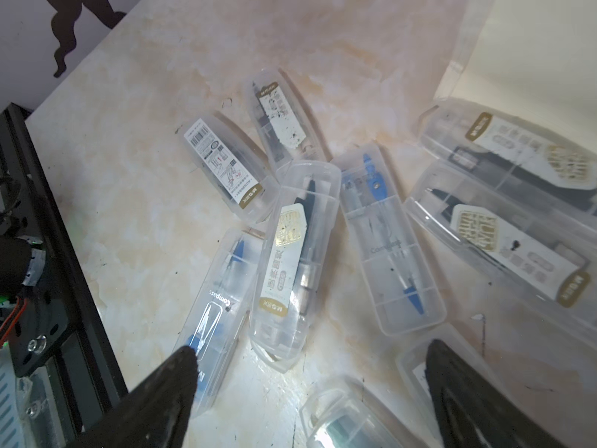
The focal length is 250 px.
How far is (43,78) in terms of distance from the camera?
43.7 cm

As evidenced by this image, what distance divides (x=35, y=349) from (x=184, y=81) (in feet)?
0.960

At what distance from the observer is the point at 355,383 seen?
0.554 feet

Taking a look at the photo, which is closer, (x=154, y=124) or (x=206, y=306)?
(x=206, y=306)

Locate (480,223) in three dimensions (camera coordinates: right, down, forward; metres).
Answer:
(0.114, 0.000, 0.152)

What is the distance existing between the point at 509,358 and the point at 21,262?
1.367 feet

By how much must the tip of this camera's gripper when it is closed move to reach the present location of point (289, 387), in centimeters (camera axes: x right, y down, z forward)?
(-1.2, 6.0, 8.5)

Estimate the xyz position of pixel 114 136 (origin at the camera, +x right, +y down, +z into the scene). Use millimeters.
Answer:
(-228, -102, 322)

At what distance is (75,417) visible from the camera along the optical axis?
228mm

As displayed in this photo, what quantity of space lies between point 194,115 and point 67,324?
8.91 inches

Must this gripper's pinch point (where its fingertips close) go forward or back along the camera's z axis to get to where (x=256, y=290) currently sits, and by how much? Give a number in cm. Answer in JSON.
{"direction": "forward", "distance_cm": 9.0}

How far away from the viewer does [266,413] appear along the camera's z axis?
183 mm

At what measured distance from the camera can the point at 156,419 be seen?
3.06 inches

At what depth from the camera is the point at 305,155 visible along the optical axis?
211mm

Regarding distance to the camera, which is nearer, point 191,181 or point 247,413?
point 247,413

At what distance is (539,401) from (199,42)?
44.3cm

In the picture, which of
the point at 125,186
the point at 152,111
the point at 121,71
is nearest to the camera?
the point at 125,186

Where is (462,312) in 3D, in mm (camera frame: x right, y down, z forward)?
(107, 53, 158)

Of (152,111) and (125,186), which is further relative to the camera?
(152,111)

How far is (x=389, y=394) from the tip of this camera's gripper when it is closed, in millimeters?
99

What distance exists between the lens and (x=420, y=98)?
204mm

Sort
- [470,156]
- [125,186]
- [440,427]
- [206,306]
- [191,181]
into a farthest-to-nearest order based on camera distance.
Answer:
1. [125,186]
2. [191,181]
3. [206,306]
4. [470,156]
5. [440,427]

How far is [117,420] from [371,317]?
0.480 ft

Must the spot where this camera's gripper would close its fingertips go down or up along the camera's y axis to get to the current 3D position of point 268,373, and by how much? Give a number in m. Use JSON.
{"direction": "down", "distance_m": 0.055}

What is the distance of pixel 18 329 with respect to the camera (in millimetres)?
270

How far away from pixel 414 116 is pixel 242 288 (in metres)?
0.192

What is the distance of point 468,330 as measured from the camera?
0.511ft
